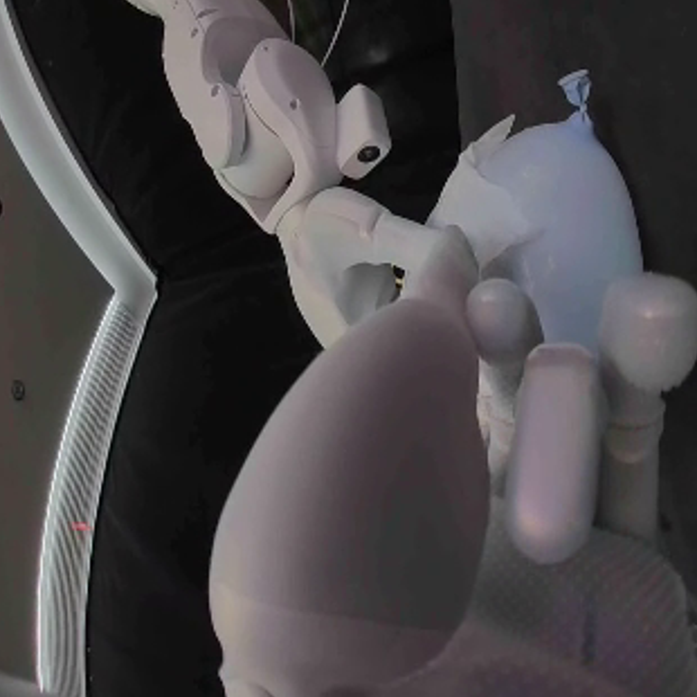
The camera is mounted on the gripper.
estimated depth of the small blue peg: Not found.
